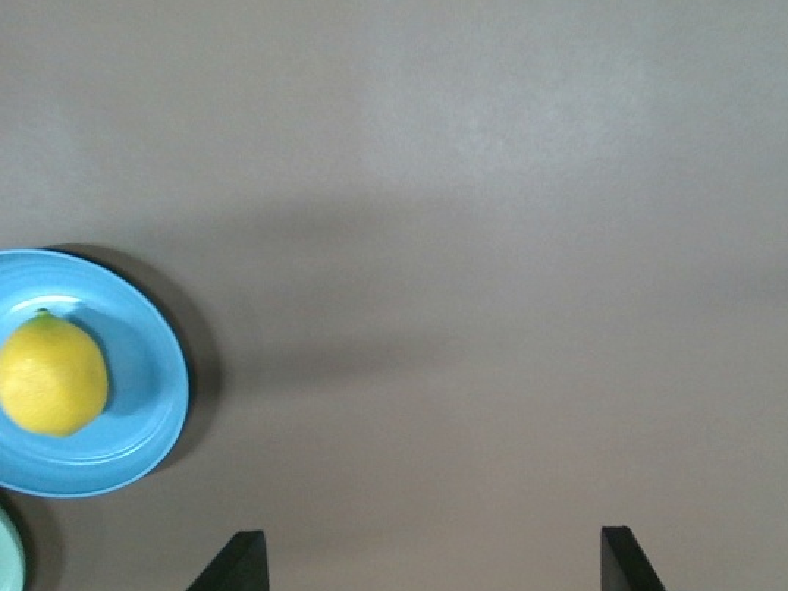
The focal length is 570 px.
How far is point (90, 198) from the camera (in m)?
0.415
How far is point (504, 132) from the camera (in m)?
0.429
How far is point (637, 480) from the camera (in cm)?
52.3
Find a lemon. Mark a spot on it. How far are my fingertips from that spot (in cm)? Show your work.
Where the fingertips would meet: pixel (435, 536), depth ≈ 16.4 cm
Lemon: pixel (55, 376), depth ≈ 38.7 cm
Ahead = object depth − fingertip depth = 38.7 − 16.4 = 22.3 cm
Right of the fingertips ≈ -27.6 cm
Down from the fingertips ≈ -2.8 cm
Distance = √(ahead² + right² + down²) = √(22.3² + (-27.6)² + (-2.8)²) = 35.6 cm
